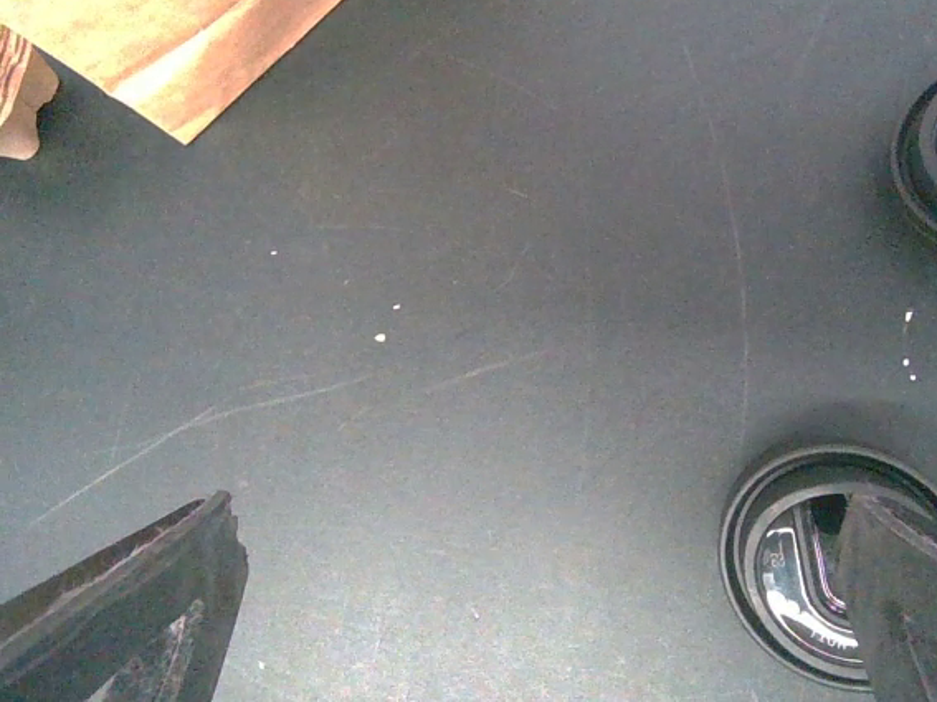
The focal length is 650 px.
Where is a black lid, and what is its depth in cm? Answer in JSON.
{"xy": [794, 562], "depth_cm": 23.3}
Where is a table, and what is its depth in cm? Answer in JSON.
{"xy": [498, 240], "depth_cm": 32.7}
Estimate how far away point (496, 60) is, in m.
0.351
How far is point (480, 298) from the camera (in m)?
0.322
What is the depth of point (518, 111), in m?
0.341
